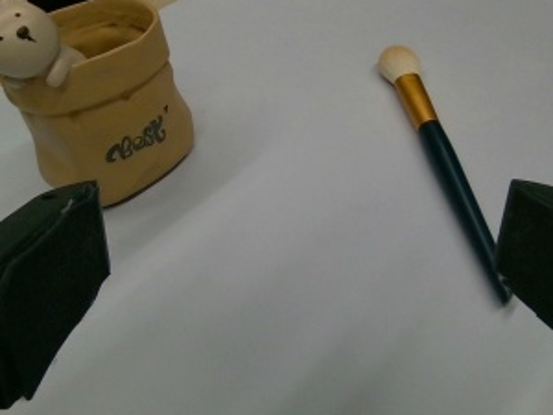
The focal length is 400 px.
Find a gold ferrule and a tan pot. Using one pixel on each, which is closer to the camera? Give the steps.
Gold ferrule: at (411, 93), depth ≈ 23.5 cm
Tan pot: at (107, 124), depth ≈ 17.9 cm
Compare the depths: 17.9 < 23.5
Closer to the camera: tan pot
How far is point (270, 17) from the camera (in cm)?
34.0
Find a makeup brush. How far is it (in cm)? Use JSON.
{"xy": [399, 61], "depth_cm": 25.3}
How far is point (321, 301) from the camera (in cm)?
16.7
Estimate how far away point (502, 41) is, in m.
0.29
